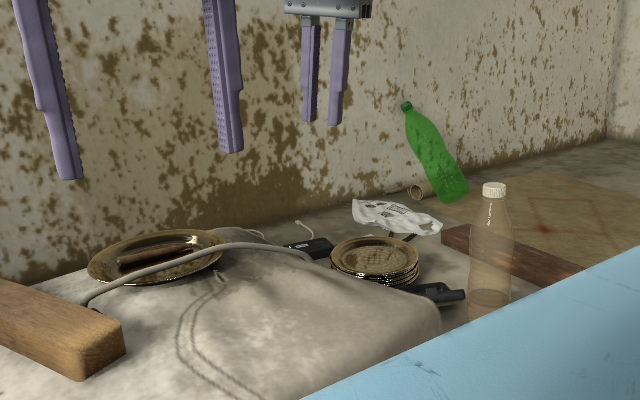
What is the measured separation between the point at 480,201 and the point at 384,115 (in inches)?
13.89

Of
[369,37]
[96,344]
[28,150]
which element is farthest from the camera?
[369,37]

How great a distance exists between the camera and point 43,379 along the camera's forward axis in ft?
1.401

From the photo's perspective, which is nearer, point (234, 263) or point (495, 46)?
point (234, 263)

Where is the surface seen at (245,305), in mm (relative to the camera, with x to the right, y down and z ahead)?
(-79, 113, 523)

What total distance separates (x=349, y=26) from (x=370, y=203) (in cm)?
88.4

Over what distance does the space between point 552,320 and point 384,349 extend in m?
0.382

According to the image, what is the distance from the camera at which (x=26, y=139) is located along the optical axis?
94.7 cm

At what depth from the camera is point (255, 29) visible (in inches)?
44.47

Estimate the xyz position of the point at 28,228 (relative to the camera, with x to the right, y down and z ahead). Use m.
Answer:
(-0.585, 0.057, 0.985)

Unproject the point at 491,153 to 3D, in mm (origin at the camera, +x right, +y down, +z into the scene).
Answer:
(576, -156, 1647)

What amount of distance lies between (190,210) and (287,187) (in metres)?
0.257

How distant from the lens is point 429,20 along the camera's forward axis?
1.382m

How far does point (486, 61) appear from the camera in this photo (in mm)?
1534

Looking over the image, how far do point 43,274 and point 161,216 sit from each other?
0.862ft

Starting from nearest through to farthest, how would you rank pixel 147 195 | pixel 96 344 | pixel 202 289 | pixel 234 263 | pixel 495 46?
pixel 96 344 → pixel 202 289 → pixel 234 263 → pixel 147 195 → pixel 495 46

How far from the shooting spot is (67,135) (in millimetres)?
252

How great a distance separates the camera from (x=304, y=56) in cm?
51.3

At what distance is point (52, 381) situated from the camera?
42.4cm

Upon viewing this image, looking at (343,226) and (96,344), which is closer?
(96,344)

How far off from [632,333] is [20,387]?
0.473m

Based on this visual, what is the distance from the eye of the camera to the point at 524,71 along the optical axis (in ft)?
5.367

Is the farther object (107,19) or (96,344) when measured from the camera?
(107,19)
